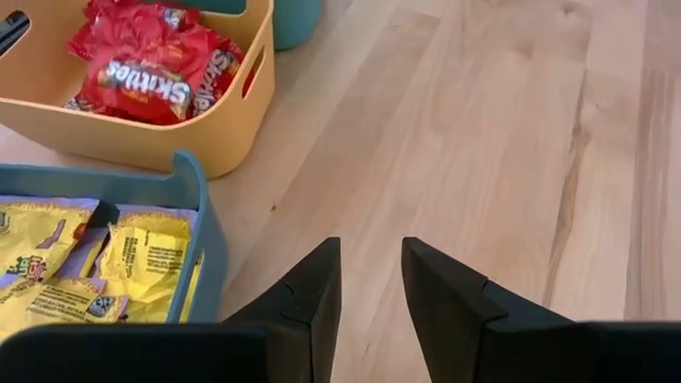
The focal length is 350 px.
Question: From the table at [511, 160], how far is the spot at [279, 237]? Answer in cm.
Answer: 18.4 cm

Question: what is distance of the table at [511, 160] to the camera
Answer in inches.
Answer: 10.4 in

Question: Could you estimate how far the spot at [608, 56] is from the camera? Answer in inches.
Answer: 12.4 in

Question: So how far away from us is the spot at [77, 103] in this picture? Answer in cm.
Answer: 26.2 cm

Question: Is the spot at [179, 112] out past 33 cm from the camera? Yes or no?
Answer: no

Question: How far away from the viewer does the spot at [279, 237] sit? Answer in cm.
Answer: 23.8 cm

